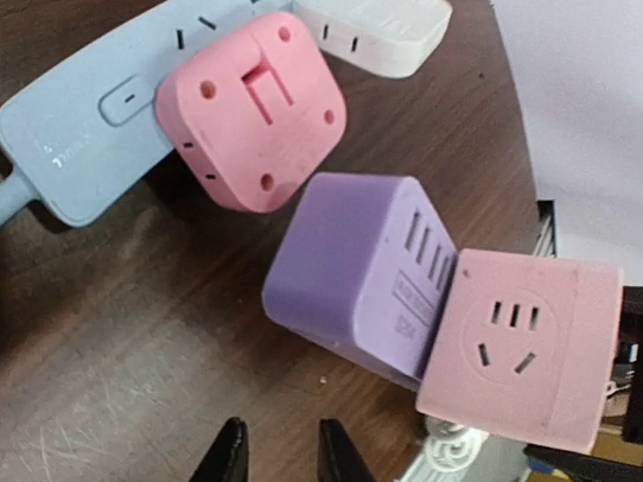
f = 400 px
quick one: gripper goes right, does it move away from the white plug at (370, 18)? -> no
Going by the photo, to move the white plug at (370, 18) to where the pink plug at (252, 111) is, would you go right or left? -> left
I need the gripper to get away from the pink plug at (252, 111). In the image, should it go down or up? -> down
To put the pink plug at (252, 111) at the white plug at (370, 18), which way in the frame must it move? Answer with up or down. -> up
